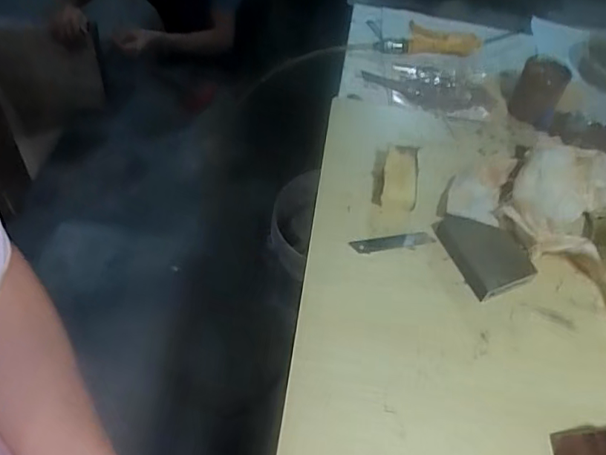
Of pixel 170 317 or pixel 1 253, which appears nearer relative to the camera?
pixel 1 253

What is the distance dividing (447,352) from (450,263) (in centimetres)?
10.9

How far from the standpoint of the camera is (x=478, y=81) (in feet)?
2.63

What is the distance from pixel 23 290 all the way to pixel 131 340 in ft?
4.26

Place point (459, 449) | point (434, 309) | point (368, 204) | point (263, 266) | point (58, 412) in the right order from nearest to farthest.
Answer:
point (58, 412)
point (459, 449)
point (434, 309)
point (368, 204)
point (263, 266)

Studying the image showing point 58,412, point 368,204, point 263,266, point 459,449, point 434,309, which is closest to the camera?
point 58,412

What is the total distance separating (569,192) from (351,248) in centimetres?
26.6

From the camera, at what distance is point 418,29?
0.96 m

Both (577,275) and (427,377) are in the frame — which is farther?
(577,275)

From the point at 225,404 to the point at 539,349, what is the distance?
44.09 inches

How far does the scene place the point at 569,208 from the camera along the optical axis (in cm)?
63.2

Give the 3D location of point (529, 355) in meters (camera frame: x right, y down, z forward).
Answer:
(0.238, 0.133, 0.568)

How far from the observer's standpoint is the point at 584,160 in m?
0.67

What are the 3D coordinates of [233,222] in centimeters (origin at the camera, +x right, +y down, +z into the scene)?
(-21.8, -1.5, 170.6)

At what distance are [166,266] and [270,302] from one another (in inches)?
14.28

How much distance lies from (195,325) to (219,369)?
0.16 m

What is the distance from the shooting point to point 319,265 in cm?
60.4

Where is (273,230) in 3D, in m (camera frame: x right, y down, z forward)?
(-0.073, 0.006, 1.355)

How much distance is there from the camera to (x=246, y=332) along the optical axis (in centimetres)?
160.2

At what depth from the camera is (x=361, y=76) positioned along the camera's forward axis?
2.959ft

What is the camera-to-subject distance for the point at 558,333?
585 mm

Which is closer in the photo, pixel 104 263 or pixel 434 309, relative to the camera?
pixel 434 309

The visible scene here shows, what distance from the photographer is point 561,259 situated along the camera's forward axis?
0.62 m
